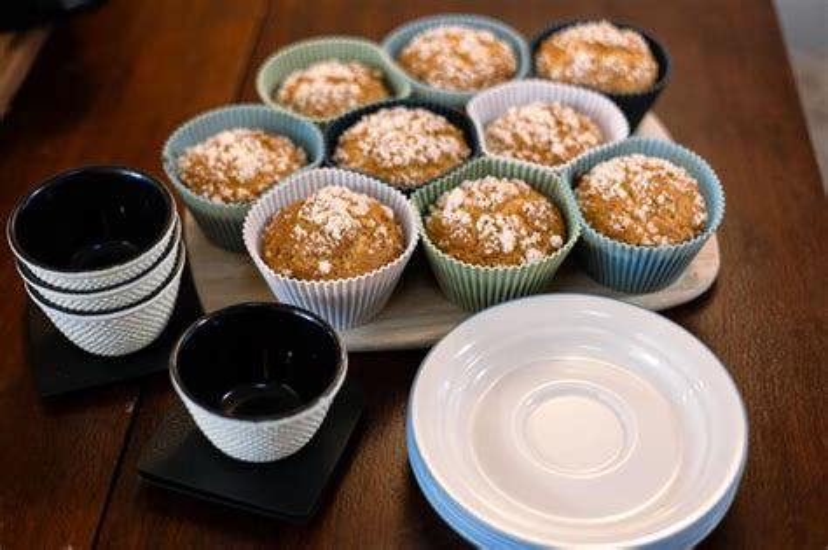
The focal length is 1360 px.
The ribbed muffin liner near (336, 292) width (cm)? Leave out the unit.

7.2

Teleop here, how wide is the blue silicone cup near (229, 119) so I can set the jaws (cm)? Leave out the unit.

6.9

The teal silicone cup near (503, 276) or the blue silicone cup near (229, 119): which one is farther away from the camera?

blue silicone cup

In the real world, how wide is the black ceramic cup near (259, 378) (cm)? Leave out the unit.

7.1

